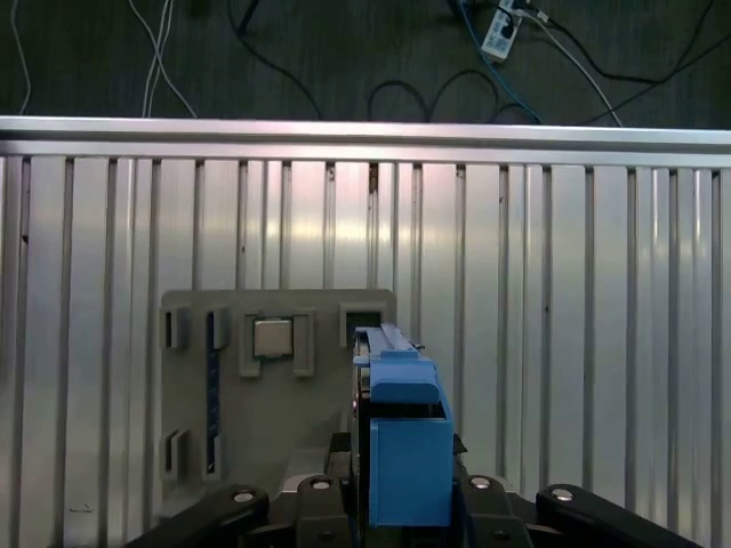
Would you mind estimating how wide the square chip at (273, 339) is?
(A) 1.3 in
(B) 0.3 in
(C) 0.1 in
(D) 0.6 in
A

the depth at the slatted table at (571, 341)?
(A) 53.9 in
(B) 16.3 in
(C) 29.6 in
B

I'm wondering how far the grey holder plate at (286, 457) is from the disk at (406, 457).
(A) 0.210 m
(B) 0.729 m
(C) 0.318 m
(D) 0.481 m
C

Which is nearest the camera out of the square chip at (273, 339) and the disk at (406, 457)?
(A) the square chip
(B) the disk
B

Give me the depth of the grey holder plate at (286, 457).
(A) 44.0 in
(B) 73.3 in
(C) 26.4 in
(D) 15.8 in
D

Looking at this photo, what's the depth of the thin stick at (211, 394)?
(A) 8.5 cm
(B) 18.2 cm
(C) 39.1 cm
C

